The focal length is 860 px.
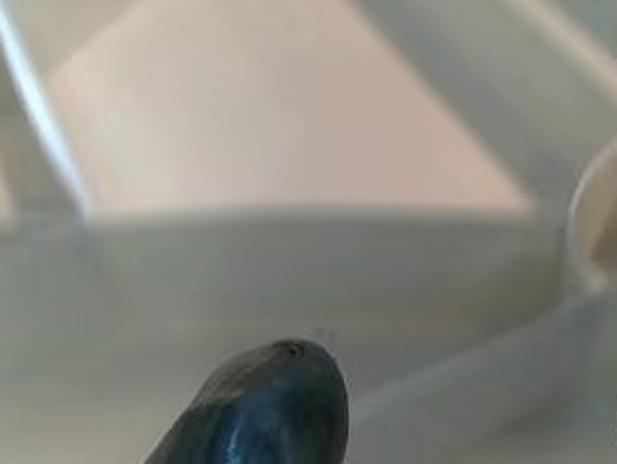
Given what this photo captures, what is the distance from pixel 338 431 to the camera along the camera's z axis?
0.096m

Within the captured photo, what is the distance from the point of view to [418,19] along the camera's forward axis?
0.200m

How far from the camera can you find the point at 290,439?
79 mm

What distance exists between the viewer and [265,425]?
7.6 centimetres

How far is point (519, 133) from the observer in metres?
0.173

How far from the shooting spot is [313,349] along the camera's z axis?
0.098 m

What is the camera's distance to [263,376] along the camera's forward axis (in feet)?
0.280
